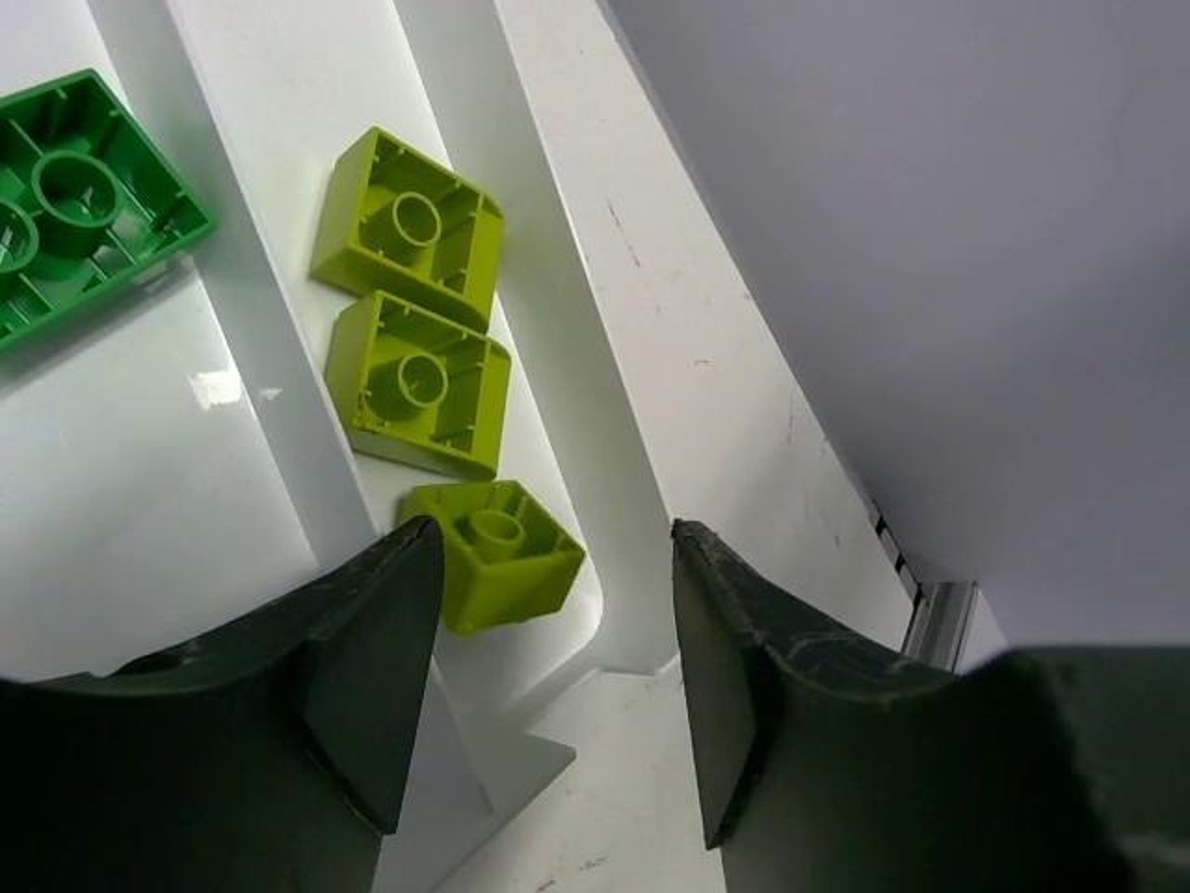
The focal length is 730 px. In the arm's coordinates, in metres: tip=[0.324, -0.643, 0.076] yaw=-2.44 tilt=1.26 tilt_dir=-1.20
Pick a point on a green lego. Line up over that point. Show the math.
Green lego: at (406, 231)
Spot straight below the gripper: (494, 543)
Offset right in the image ≈ -0.019 m
Offset up in the image ≈ 0.076 m
Image right, in the arm's axes = (cos(yaw), sin(yaw)) = (cos(-2.44), sin(-2.44)) = (-0.764, -0.645)
Image up, in the arm's axes = (-sin(yaw), cos(yaw)) = (0.645, -0.764)
Move = offset right × image right + offset up × image up = -0.019 × (-0.764, -0.645) + 0.076 × (0.645, -0.764) = (0.064, -0.046) m
Goal = tip + move = (0.324, -0.643) + (0.064, -0.046) = (0.388, -0.689) m
Length of the move = √(0.064² + (-0.046)²) = 0.079 m
Already lined up (within 0.02 m)? 0.079 ≥ 0.02, so no
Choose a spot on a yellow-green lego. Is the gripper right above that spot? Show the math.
Yellow-green lego: at (415, 380)
Spot straight below the gripper: (494, 543)
Offset right in the image ≈ -0.014 m
Offset up in the image ≈ 0.039 m
Image right, in the arm's axes = (cos(yaw), sin(yaw)) = (cos(-2.44), sin(-2.44)) = (-0.764, -0.645)
Image up, in the arm's axes = (-sin(yaw), cos(yaw)) = (0.645, -0.764)
Move = offset right × image right + offset up × image up = -0.014 × (-0.764, -0.645) + 0.039 × (0.645, -0.764) = (0.036, -0.021) m
Goal = tip + move = (0.324, -0.643) + (0.036, -0.021) = (0.360, -0.664) m
Length of the move = √(0.036² + (-0.021)²) = 0.042 m
Lined up (within 0.02 m)? 0.042 ≥ 0.02, so no
